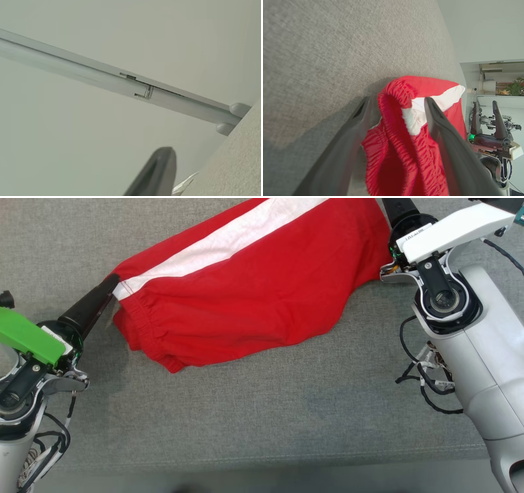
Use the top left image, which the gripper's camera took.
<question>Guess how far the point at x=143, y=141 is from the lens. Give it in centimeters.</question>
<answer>Approx. 86.8 cm</answer>
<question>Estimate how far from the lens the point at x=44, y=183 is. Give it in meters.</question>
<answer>Approx. 1.104 m</answer>
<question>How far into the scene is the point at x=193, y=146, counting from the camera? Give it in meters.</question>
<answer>Approx. 0.844 m</answer>
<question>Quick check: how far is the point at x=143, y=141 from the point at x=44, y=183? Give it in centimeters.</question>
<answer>Approx. 40.3 cm</answer>
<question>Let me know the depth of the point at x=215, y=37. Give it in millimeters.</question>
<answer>Approx. 587 mm</answer>
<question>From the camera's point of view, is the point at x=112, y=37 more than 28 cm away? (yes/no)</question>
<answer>Yes</answer>
